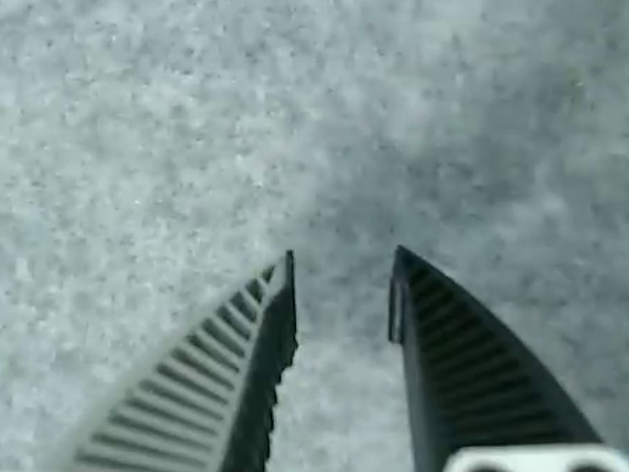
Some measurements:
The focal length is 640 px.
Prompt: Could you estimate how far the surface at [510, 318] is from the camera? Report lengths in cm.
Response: It's 13 centimeters away.

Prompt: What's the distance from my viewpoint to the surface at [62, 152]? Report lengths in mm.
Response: The surface at [62, 152] sits about 136 millimeters away.

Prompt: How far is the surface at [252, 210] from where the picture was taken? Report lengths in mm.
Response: The camera is 131 millimeters from the surface at [252, 210].

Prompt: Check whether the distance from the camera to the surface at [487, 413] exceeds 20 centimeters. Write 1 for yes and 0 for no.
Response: 0

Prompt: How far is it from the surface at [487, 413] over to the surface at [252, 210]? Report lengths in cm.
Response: Roughly 7 centimeters in a straight line.

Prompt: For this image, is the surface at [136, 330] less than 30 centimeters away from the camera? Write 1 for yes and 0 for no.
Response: 1

